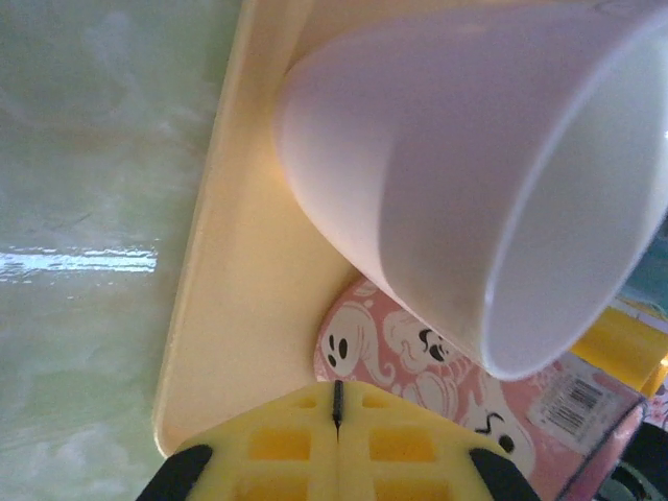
Query: Point (407, 447) closer than point (60, 269)? Write 1 for yes and 0 for no.
Result: 1
Query: How far apart, point to point, are point (118, 33) and point (60, 269)? Use centimetres.
Result: 7.2 cm
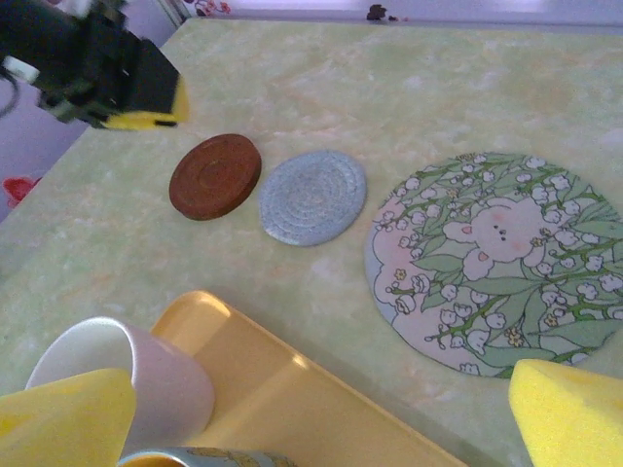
Query: Point (284, 320) closer than point (604, 387)? Write 1 for yes and 0 for no.
Result: 0
Query: How far apart, point to point, are point (421, 207) and point (112, 53)? Use centimetres.
Result: 25.8 cm
